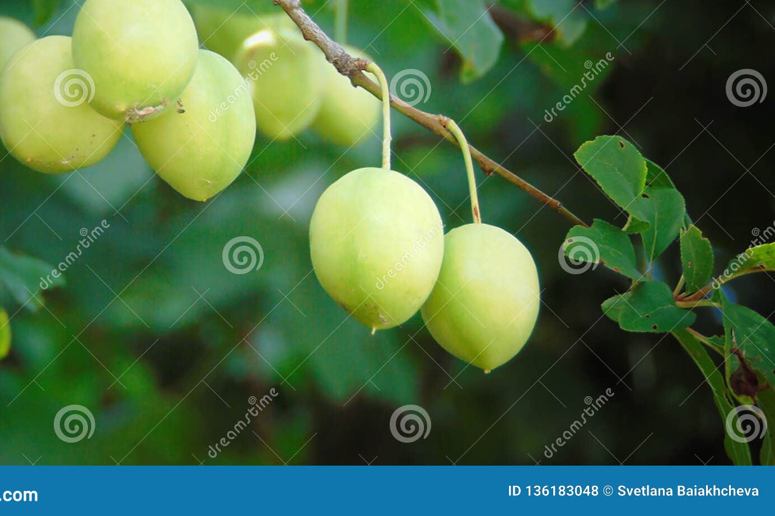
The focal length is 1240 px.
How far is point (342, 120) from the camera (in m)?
0.318
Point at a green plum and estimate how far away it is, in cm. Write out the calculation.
Position in the image: (377, 245)
Edge pixels: (367, 167), (388, 326)
Apparent size = sqrt((388 - 367)^2 + (326 - 167)^2) = 160 px
True size: about 3.0 cm
Depth = focal length * true size / apparent size = 1240 * 3.0 / 160 = 23.2 cm
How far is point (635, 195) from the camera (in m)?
0.256
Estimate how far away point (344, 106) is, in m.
0.316
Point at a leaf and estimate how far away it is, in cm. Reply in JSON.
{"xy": [456, 6], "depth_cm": 32.2}
